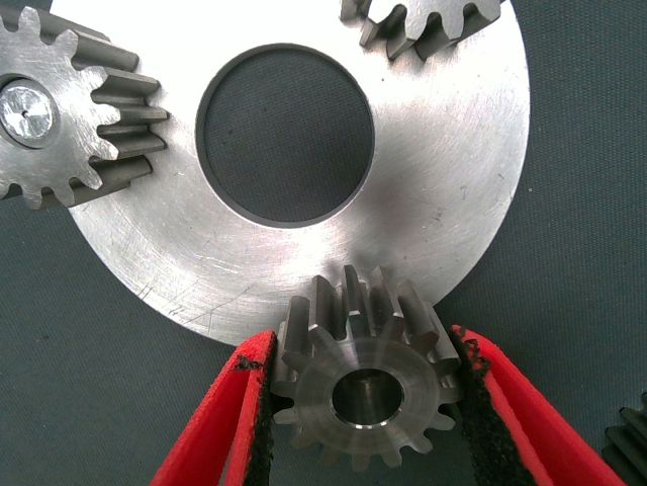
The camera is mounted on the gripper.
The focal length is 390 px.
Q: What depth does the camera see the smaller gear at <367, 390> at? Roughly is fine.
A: Its depth is about 85 mm.
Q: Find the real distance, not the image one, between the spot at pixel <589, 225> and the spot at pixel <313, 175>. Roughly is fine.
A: About 94 mm.
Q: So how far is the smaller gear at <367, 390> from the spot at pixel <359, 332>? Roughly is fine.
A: I get 17 mm.
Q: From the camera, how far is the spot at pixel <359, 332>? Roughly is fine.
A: I'd estimate 78 mm.
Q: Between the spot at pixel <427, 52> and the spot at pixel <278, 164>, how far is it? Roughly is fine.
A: Around 52 mm, point to point.
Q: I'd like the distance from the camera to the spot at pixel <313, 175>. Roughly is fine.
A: Estimated at 119 mm.
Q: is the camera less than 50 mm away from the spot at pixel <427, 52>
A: no
